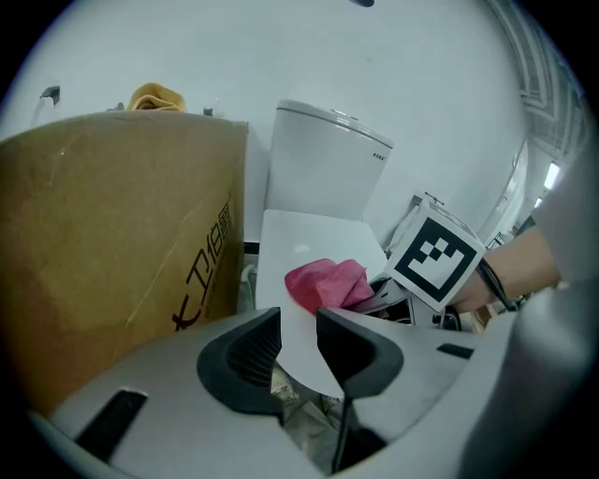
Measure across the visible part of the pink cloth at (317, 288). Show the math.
Actual size ≈ 12.4 cm
Endpoints: (292, 297), (365, 272)
Size in pixels = √((365 − 292)² + (297 − 272)²) = 77 px
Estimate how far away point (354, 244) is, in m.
0.37
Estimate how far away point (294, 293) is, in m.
0.23
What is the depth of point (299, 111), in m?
0.27
